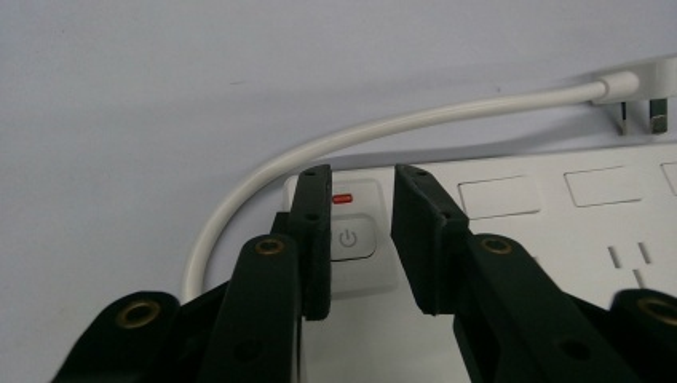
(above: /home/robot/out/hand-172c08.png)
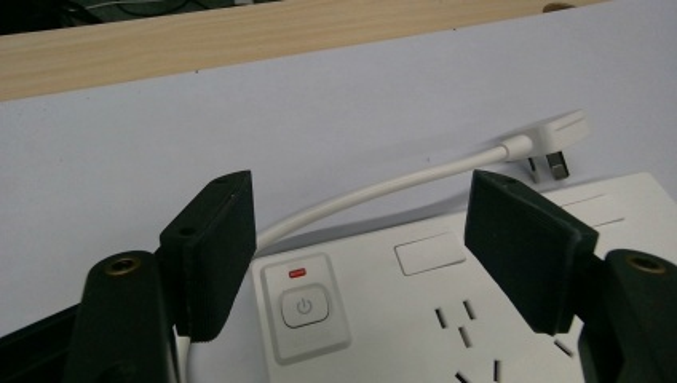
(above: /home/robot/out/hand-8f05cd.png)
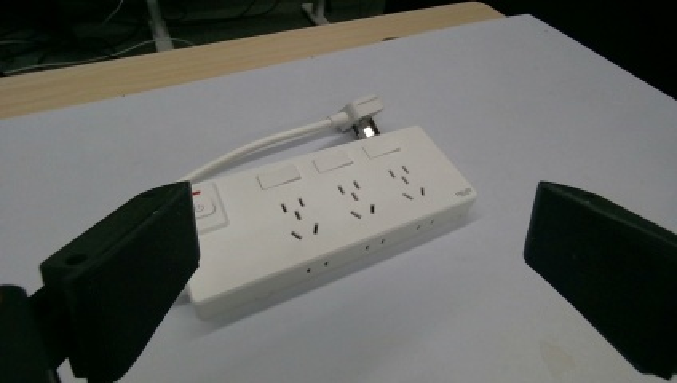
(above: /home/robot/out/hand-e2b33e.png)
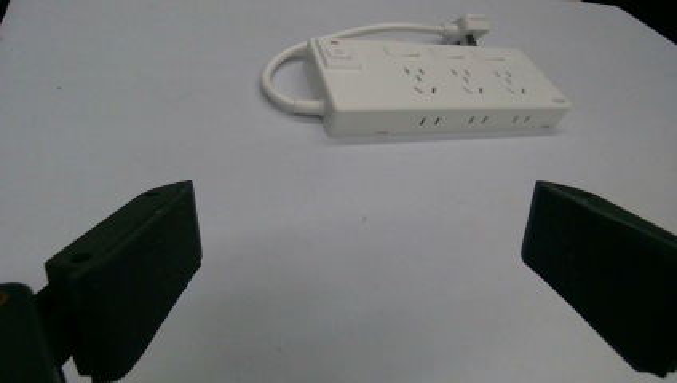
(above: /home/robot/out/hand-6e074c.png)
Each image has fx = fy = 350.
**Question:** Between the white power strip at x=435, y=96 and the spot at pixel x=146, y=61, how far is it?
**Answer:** 8.4 inches

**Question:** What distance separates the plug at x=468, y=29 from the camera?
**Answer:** 12.9 inches

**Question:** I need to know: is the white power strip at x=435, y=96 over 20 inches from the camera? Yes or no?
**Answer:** no

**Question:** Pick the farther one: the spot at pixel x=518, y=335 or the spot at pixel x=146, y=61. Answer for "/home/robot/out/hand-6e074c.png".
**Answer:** the spot at pixel x=146, y=61

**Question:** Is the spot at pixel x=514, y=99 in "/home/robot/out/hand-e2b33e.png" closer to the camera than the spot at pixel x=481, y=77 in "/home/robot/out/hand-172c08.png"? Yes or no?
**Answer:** no

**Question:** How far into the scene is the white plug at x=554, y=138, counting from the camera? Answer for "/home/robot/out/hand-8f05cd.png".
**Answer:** 7.1 inches

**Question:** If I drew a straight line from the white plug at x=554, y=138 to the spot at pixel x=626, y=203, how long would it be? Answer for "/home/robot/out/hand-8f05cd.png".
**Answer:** 1.8 inches

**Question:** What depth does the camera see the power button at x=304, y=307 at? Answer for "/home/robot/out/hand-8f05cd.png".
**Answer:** 5.3 inches

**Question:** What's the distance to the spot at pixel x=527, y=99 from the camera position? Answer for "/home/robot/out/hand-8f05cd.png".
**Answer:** 9.5 inches

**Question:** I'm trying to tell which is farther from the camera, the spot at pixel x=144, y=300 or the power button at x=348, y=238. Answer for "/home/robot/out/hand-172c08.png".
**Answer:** the power button at x=348, y=238

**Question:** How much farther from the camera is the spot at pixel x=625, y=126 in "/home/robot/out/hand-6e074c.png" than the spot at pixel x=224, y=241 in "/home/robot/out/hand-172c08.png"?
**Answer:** 8.1 inches

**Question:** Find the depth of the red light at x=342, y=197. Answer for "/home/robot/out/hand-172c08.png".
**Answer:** 4.6 inches

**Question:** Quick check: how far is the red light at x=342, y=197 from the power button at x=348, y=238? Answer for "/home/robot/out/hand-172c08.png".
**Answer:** 0.6 inches

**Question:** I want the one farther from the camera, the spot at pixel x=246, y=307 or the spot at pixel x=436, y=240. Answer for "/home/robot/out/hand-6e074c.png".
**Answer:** the spot at pixel x=436, y=240

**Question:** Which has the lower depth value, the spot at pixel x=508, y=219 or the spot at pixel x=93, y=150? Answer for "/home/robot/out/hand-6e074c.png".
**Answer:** the spot at pixel x=93, y=150

